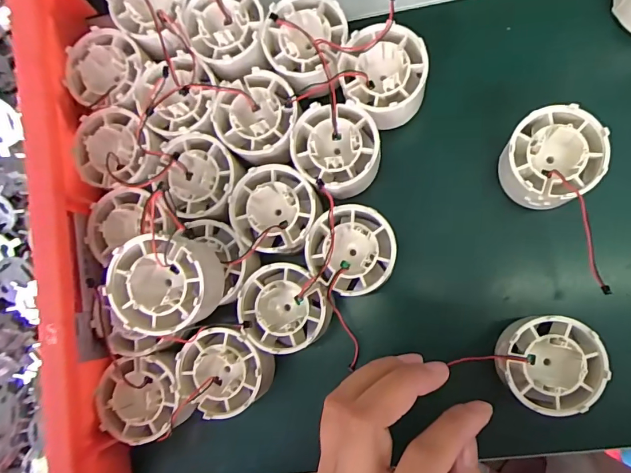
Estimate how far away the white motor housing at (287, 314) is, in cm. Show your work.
Edges: (236, 310), (332, 310)
True size ≈ 6.0 cm
Apparent size = 332 − 236 = 96 px
Focal length ≈ 430 px
Depth = focal length × true size ÷ apparent size = 430 × 6.0 ÷ 96 = 26.9 cm
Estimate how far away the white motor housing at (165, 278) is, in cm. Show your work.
Edges: (104, 284), (225, 284)
True size ≈ 6.7 cm
Apparent size = 225 − 104 = 121 px
Depth = focal length × true size ÷ apparent size = 430 × 6.7 ÷ 121 = 23.8 cm
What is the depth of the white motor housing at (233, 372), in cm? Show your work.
Edges: (175, 373), (274, 373)
True size ≈ 6.2 cm
Apparent size = 274 − 175 = 99 px
Depth = focal length × true size ÷ apparent size = 430 × 6.2 ÷ 99 = 26.9 cm
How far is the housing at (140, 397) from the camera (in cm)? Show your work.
Edges: (137, 356), (137, 445)
True size ≈ 5.6 cm
Apparent size = 445 − 356 = 89 px
Depth = focal length × true size ÷ apparent size = 430 × 5.6 ÷ 89 = 27.1 cm
